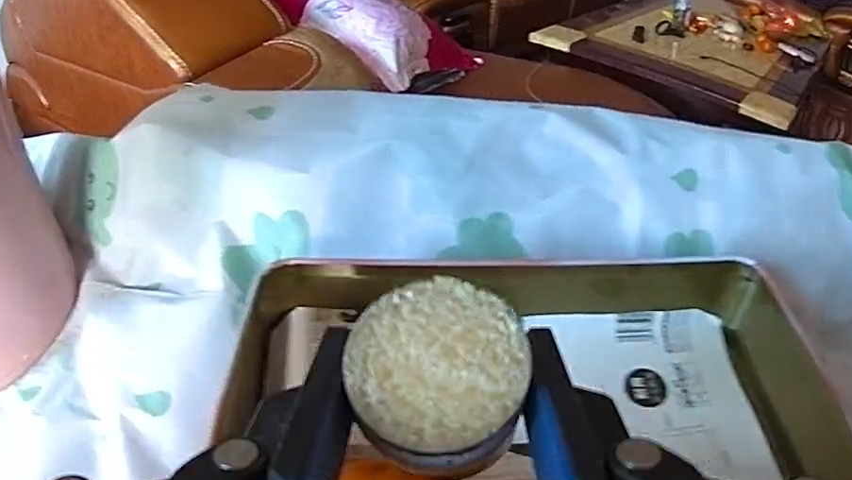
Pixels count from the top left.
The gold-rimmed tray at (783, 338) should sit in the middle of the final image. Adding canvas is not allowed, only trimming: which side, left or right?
left
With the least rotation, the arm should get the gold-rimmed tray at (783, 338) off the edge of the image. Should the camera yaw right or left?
left
